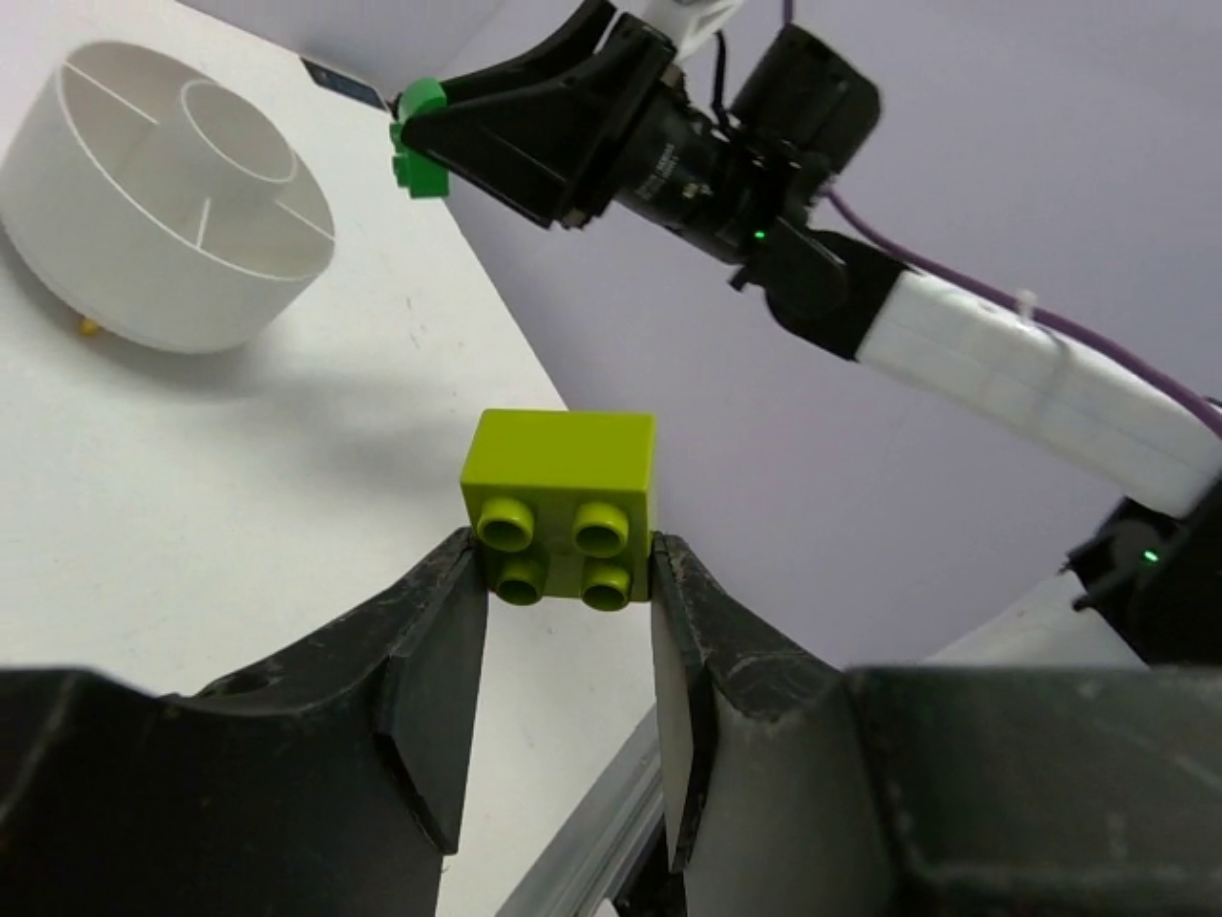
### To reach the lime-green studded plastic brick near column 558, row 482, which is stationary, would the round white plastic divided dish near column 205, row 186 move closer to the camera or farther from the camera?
Closer

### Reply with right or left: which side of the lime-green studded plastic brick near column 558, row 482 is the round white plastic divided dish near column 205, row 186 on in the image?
Left

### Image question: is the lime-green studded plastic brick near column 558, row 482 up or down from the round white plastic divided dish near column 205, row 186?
Down

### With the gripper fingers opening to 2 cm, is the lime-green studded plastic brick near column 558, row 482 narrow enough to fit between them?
No

